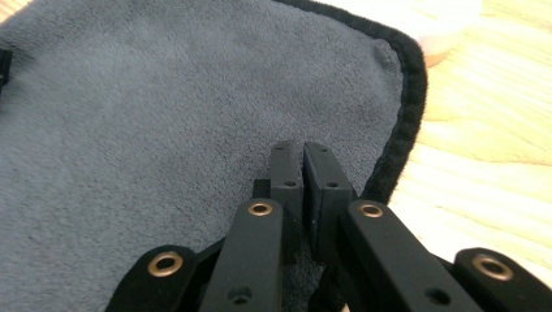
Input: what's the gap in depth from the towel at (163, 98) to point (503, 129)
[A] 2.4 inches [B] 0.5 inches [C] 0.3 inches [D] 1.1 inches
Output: [D]
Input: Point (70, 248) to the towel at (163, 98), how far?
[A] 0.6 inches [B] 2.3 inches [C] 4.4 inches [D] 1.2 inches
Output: [B]
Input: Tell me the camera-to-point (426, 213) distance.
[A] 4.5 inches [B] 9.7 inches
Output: [A]
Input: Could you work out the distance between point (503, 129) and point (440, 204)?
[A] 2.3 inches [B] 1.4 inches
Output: [A]
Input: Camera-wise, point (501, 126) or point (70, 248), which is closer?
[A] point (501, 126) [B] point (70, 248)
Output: [B]
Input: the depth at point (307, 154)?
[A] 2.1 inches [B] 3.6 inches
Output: [B]
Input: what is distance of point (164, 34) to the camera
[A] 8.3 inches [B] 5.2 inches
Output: [B]
